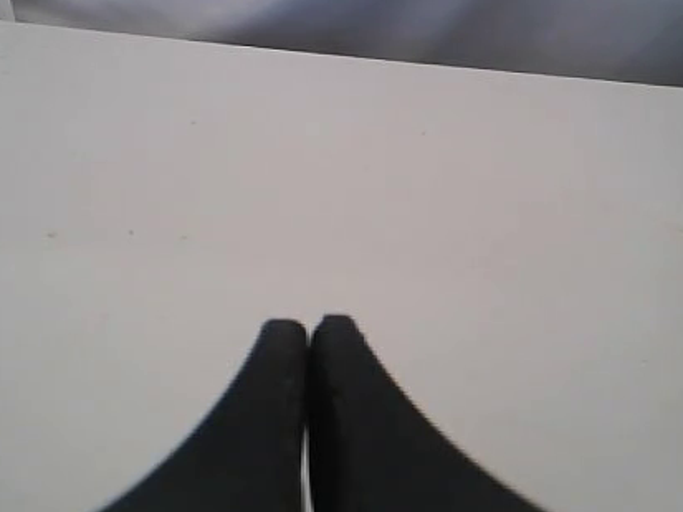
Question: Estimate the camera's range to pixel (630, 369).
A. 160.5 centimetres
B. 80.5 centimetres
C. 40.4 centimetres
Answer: C

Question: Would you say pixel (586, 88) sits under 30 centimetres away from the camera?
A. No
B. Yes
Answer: A

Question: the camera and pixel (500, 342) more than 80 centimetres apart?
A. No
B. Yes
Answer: A

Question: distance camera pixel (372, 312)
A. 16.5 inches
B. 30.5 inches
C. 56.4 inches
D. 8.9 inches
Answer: A

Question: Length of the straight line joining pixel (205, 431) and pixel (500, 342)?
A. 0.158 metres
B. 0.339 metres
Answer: B

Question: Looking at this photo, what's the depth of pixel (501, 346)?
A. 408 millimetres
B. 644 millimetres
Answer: A

